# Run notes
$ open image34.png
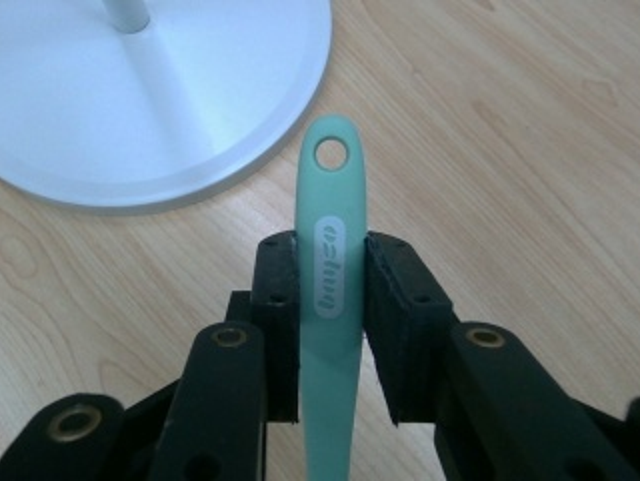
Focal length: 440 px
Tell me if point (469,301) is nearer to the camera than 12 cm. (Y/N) N
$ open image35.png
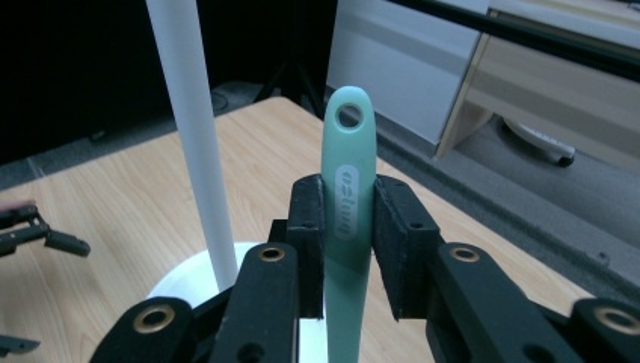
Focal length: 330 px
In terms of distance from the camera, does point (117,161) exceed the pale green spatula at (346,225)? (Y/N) Y
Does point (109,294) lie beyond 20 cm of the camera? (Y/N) Y
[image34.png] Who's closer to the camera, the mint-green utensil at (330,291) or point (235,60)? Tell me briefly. The mint-green utensil at (330,291) sits closer.
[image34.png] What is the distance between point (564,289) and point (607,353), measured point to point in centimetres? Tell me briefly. Just about 3.2 cm.
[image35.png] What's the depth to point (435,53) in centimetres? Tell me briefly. It's about 138.1 cm away.
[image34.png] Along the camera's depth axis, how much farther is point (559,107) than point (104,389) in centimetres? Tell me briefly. Something like 5.4 cm.
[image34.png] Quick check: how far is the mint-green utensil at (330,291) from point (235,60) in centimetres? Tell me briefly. Looks like 16.2 cm.
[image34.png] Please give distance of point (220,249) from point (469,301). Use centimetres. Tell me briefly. Looks like 11.6 cm.
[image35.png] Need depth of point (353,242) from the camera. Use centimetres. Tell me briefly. Roughly 10.6 cm.
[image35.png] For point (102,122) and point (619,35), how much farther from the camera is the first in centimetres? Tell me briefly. 36.2 cm farther.
